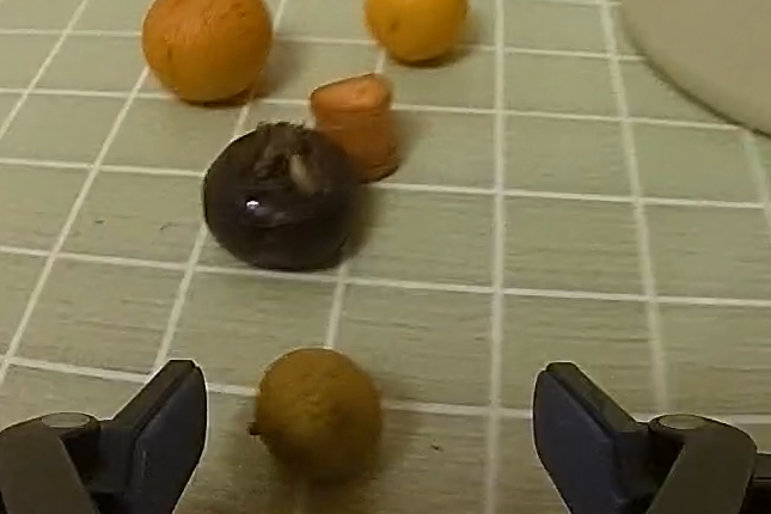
Going straight from the dark round fruit located at column 281, row 189 to the small orange fruit located at column 207, row 28 covers 6.4cm.
In reality, the dark round fruit located at column 281, row 189 is 3.7cm wide.
Of the two, the dark round fruit located at column 281, row 189 and the small orange fruit located at column 207, row 28, the one nearest the camera is the dark round fruit.
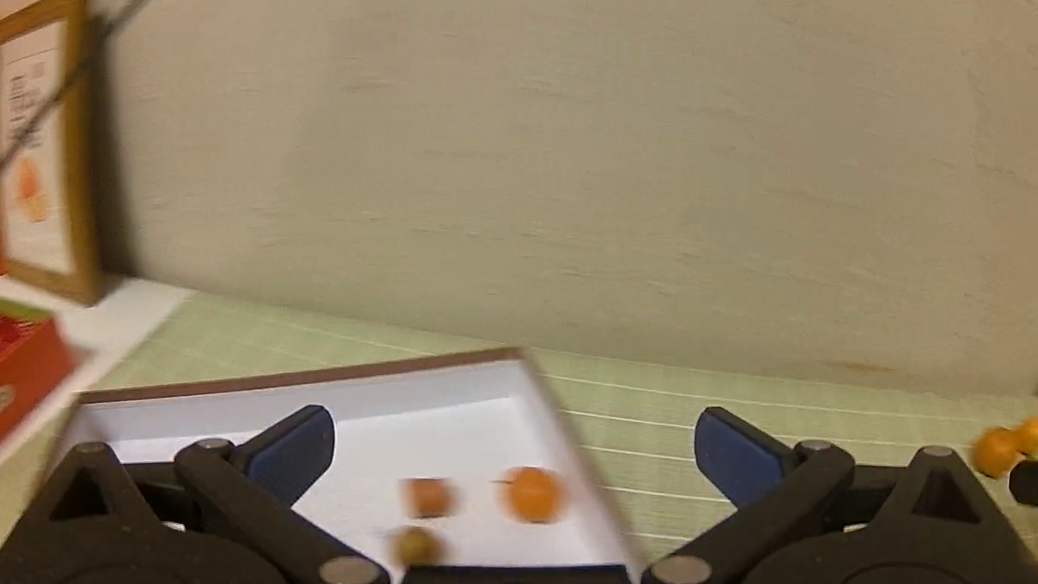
Going straight from the orange fruit located at column 532, row 489 to the shallow white box located at column 470, row 417 covers 9.7cm.
In reality, the orange fruit located at column 532, row 489 is 3.2cm wide.
Of the two, the shallow white box and the orange fruit located at column 532, row 489, the one nearest the camera is the orange fruit.
